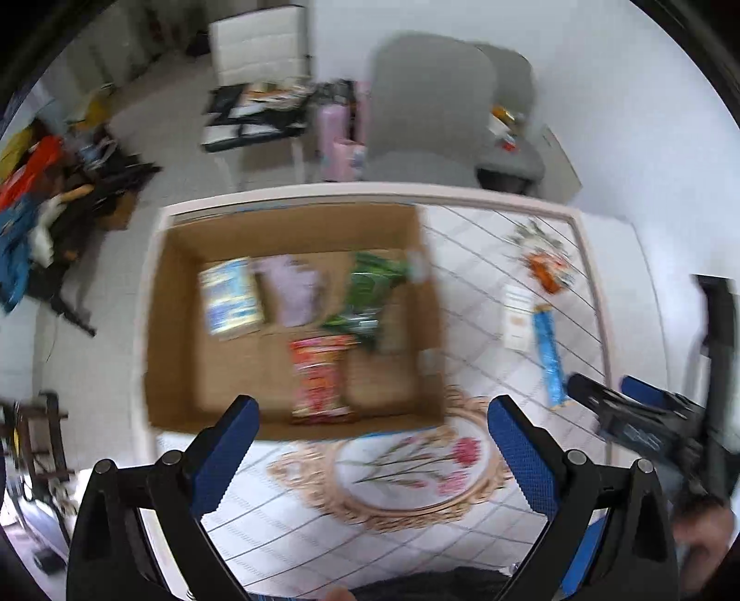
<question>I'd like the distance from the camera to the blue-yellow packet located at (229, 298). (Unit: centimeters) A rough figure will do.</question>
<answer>About 33 cm</answer>
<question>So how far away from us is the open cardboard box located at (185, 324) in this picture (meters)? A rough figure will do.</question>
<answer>About 0.34 m</answer>
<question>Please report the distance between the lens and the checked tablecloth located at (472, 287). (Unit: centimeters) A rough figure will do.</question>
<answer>About 42 cm</answer>
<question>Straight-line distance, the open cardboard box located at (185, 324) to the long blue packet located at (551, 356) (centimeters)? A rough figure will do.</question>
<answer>About 56 cm</answer>
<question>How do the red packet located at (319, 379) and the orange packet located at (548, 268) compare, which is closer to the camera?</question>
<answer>The red packet</answer>
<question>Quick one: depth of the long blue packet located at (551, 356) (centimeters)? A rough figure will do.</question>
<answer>About 39 cm</answer>
